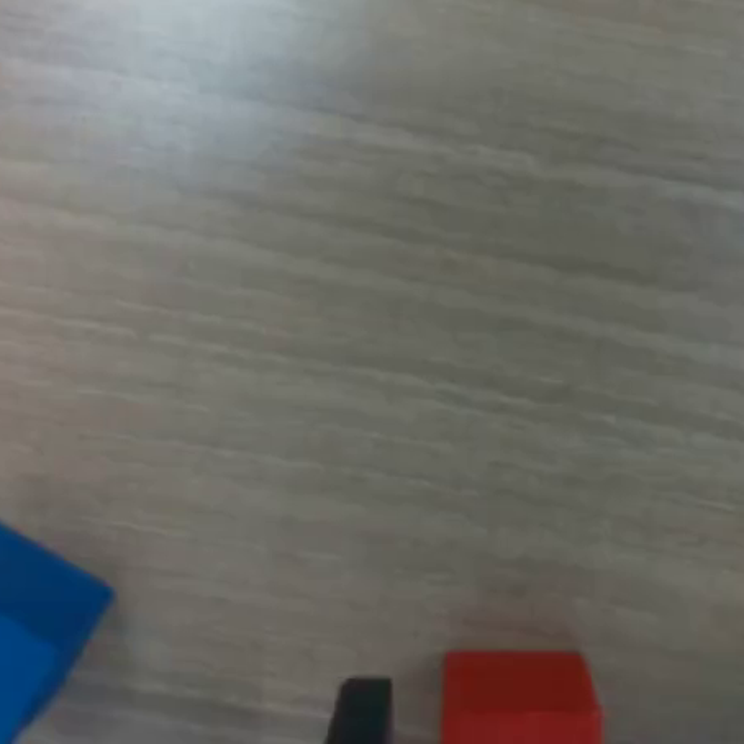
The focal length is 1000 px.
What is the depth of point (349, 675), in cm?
18.0
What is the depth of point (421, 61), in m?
0.17
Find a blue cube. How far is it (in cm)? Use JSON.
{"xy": [27, 612], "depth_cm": 15.7}
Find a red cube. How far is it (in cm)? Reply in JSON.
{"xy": [503, 695], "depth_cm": 16.2}
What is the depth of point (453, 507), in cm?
17.8
